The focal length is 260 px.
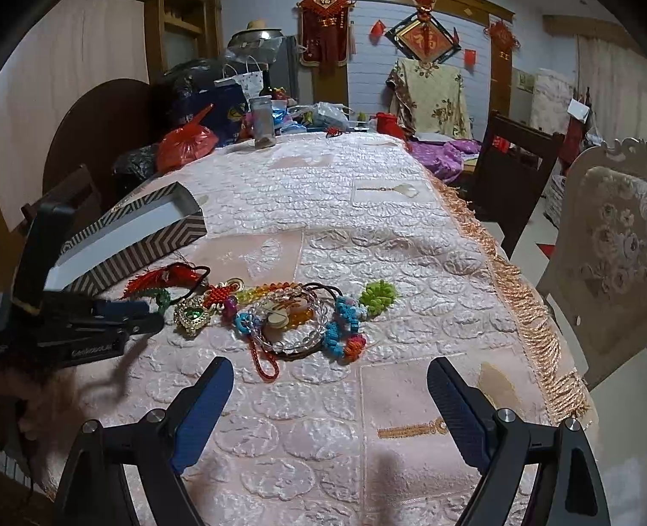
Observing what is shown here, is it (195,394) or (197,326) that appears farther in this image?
(197,326)

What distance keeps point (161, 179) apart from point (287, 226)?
1.866ft

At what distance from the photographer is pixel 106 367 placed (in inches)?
6.68

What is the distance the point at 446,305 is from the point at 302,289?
128 millimetres

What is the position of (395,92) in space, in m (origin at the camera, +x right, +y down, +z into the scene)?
(0.753, -1.850, 2.326)

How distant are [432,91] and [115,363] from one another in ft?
10.557

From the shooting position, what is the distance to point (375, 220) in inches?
13.27

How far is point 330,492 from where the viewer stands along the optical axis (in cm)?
10.4

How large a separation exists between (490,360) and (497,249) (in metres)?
0.165

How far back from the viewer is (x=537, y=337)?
0.169 meters

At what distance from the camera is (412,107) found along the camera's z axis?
2.387 m

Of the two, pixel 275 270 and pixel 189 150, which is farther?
pixel 189 150

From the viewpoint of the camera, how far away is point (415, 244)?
0.271 m

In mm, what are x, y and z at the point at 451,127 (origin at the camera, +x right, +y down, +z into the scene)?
(1454, -1603, 2488)

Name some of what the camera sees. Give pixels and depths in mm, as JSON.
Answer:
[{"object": "quilted pink tablecloth", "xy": [324, 435], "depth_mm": 133}]

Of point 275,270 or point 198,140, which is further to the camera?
point 198,140

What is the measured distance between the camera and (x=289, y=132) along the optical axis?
86.8 centimetres

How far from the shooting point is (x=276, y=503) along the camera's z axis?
0.322ft
